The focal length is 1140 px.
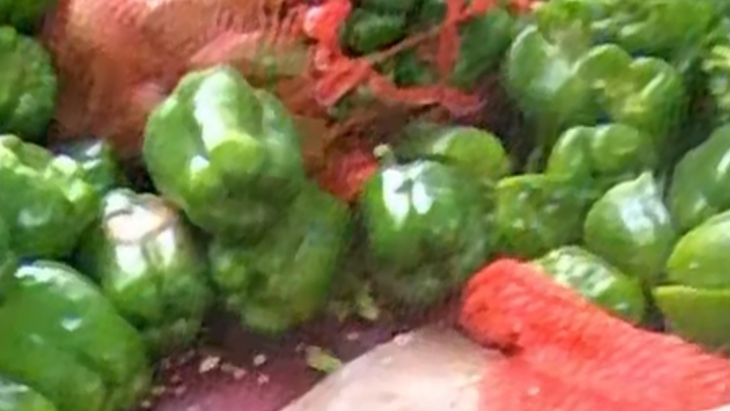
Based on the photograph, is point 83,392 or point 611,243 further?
point 611,243

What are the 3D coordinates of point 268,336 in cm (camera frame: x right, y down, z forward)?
(-6.3, 8.6, 74.4)

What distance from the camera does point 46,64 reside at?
84.5 cm

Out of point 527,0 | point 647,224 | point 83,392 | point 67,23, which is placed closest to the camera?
point 83,392

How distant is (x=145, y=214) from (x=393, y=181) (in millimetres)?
168

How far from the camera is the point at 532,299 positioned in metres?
0.700

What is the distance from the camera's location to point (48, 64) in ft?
2.780

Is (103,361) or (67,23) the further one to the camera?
(67,23)

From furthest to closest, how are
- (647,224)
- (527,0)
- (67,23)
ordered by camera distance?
(527,0) > (67,23) > (647,224)

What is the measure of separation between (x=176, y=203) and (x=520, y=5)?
1.169 feet

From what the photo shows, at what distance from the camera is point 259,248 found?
2.419 ft

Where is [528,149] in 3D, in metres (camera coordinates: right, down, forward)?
(0.133, -0.046, 0.951)

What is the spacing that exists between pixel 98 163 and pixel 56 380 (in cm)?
23.3

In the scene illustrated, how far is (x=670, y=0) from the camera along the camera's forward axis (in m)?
0.851

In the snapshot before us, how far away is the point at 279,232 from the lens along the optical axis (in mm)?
743

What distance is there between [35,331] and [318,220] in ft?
0.635

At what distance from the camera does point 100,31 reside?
84.2 cm

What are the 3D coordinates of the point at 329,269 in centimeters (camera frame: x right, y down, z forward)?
(-2.3, 4.2, 75.2)

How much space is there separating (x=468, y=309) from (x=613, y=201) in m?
0.115

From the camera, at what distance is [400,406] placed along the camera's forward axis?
686 mm

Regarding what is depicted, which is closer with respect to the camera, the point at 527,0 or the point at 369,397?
the point at 369,397

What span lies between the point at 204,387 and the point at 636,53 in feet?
1.317

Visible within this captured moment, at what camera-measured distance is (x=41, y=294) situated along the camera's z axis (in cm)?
69.1
